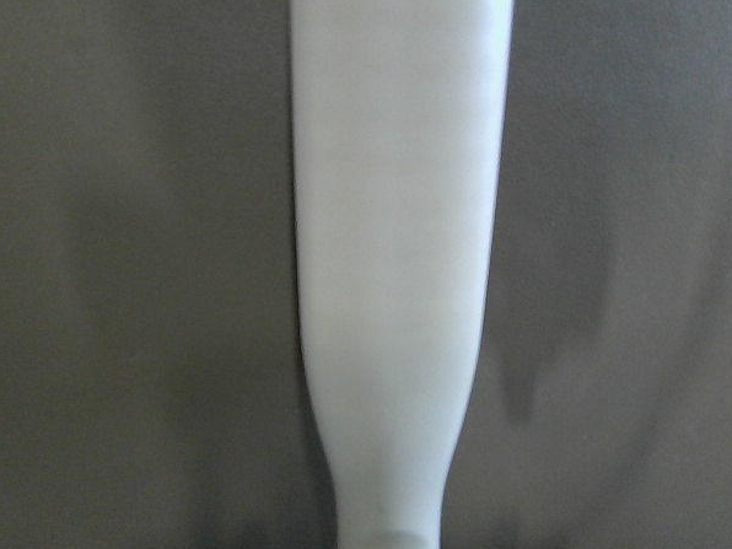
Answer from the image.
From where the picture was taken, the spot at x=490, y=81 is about 0.147 meters away.
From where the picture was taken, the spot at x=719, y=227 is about 0.176 meters away.
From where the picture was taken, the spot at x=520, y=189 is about 0.169 meters away.
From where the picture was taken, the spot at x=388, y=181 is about 0.140 meters away.
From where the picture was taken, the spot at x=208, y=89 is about 0.156 meters away.
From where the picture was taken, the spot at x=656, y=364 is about 0.190 meters away.
